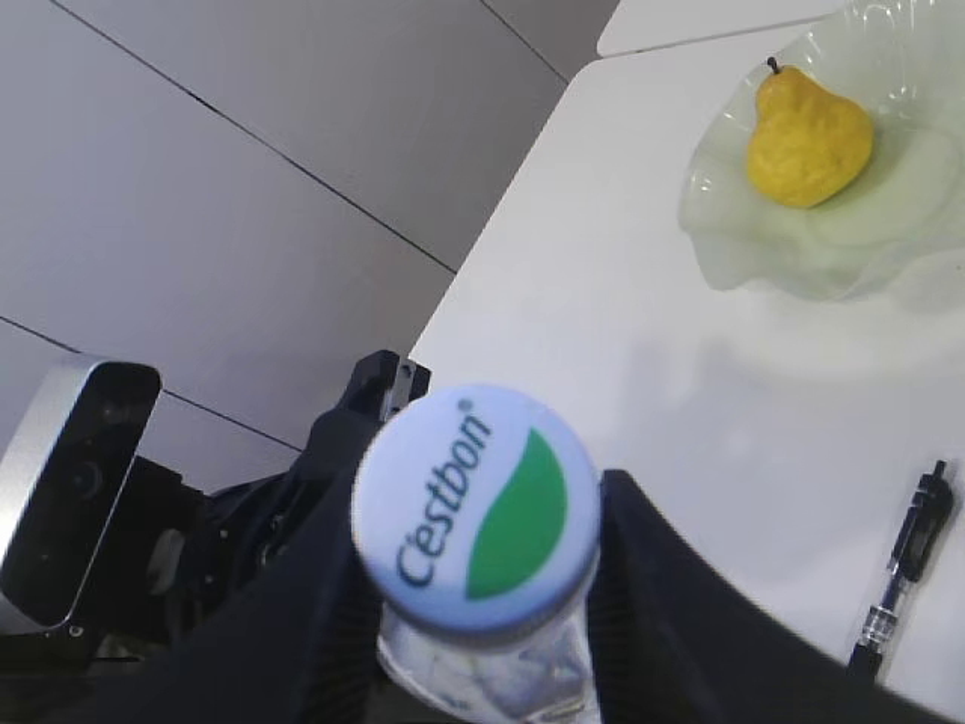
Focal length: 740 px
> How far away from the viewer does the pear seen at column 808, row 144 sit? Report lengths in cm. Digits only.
45.6
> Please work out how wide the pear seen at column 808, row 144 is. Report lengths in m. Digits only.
0.071
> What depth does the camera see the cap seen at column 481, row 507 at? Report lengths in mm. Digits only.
93
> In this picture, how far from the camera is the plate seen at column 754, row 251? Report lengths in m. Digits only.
0.480
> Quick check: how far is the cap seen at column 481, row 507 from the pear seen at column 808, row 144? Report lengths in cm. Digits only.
43.6
